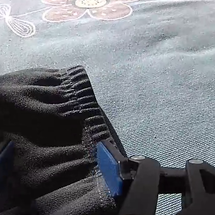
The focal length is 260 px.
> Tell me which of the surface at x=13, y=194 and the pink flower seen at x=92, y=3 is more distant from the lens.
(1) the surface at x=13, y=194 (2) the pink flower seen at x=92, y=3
(2) the pink flower seen at x=92, y=3
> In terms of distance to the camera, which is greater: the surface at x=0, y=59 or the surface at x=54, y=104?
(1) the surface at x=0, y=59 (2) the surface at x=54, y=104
(1) the surface at x=0, y=59
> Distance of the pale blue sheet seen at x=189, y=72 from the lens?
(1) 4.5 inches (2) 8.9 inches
(2) 8.9 inches
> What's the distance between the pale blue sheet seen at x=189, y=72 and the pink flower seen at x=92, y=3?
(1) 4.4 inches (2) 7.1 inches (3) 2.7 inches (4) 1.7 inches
(2) 7.1 inches
